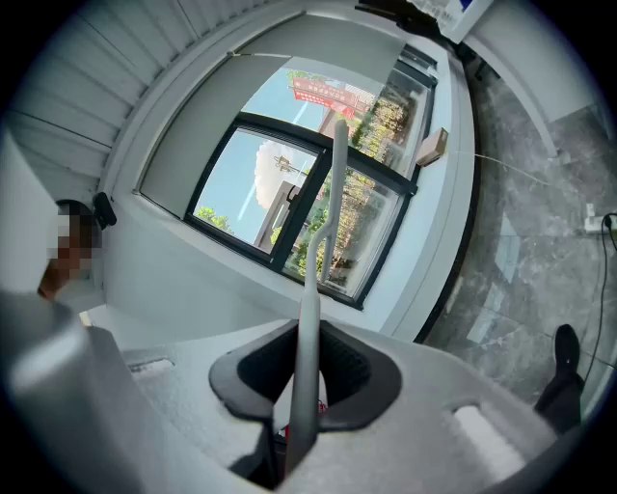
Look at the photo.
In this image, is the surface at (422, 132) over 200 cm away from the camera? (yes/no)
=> No
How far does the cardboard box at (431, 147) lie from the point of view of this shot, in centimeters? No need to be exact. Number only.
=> 64
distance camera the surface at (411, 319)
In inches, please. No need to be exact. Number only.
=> 25
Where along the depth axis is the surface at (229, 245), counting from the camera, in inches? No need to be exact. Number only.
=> 33
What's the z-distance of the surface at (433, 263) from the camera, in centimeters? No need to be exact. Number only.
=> 61
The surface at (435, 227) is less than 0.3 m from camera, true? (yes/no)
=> No
